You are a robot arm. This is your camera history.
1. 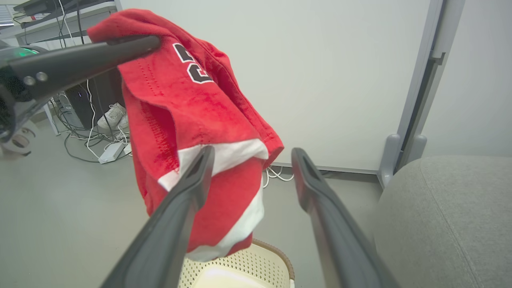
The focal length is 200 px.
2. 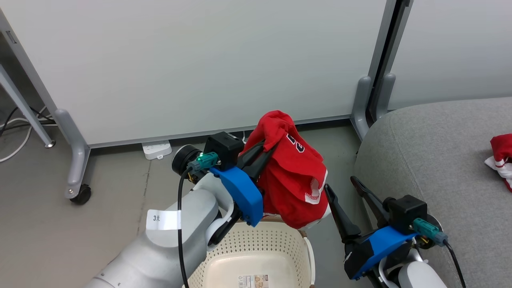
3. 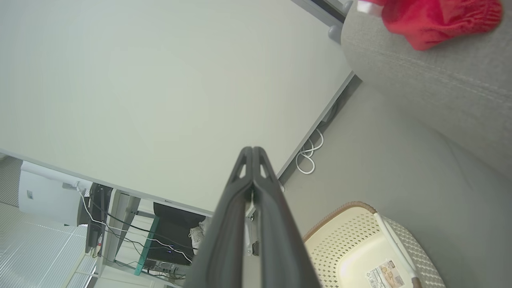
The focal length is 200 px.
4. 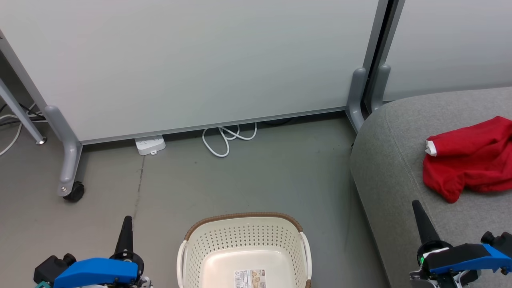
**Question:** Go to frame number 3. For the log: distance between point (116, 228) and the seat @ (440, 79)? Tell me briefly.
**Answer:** About 148.5 cm.

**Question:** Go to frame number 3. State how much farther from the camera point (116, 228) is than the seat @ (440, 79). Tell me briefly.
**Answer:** 94.8 cm, approximately.

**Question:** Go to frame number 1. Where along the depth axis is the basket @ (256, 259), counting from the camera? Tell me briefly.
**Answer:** It's about 49.6 cm away.

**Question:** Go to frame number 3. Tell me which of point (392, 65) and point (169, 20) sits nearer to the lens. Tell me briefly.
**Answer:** That would be point (392, 65).

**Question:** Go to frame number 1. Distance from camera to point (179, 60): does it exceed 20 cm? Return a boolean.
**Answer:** false

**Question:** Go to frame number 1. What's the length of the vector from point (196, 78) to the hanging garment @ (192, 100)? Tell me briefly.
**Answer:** Roughly 1.7 cm in a straight line.

